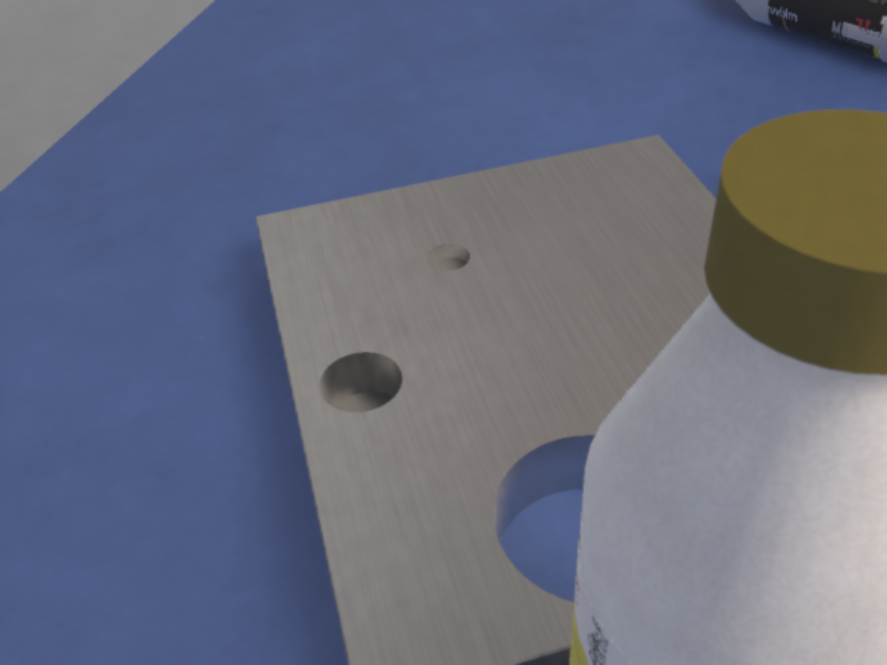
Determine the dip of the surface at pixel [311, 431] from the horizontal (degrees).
approximately 0°
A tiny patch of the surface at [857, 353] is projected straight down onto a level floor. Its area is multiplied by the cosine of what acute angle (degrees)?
approximately 90°
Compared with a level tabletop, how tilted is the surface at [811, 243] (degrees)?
approximately 0°
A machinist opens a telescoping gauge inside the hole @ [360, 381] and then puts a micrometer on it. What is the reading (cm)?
approximately 3 cm
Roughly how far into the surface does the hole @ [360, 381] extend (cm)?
approximately 2 cm
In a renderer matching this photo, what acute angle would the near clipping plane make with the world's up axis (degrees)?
approximately 43°
